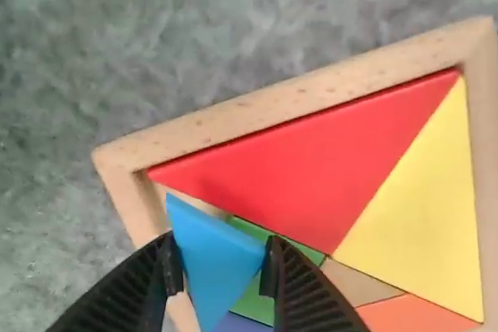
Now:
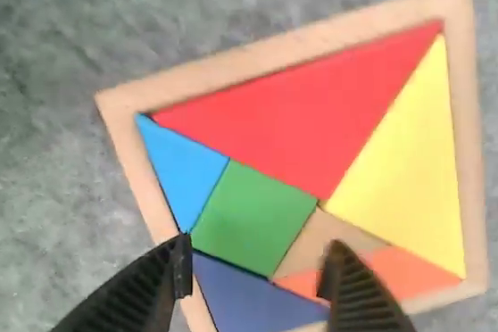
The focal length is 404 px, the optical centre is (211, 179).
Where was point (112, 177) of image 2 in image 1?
[115, 225]
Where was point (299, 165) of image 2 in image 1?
[305, 213]
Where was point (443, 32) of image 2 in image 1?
[462, 76]
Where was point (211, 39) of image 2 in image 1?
[210, 89]
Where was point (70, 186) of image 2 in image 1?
[76, 235]
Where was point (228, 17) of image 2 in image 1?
[227, 64]
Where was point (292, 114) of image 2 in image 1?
[296, 164]
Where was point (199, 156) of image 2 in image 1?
[200, 208]
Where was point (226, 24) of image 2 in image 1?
[225, 72]
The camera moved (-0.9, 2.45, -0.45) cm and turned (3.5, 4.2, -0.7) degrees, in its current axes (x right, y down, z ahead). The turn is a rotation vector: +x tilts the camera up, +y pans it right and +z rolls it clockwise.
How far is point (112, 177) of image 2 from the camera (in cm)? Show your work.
In image 1: (115, 225)
Lens distortion: small
Corrected for the turn = (115, 225) rotated by (-3.5, -4.2, 0.7) degrees = (81, 250)
Shift in y = 250 - 177 = 73 px
Pixels from centre = 250 - 179 = 71 px
Depth = (focal length × move down - pixels from centre × move ahead) / shift = (404 × 2.45 - 71 × (-0.45)) / 73 = (989.8 - (-31.95)) / 73 = 1021.75 / 73 = 14.0 cm
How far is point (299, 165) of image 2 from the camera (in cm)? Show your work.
In image 1: (305, 213)
Lens distortion: small
Corrected for the turn = (305, 213) rotated by (-3.5, -4.2, 0.7) degrees = (274, 238)
Shift in y = 238 - 165 = 73 px
Pixels from centre = 238 - 179 = 59 px
Depth = (focal length × move down - pixels from centre × move ahead) / shift = (404 × 2.45 - 59 × (-0.45)) / 73 = (989.8 - (-26.55)) / 73 = 1016.35 / 73 = 13.9 cm
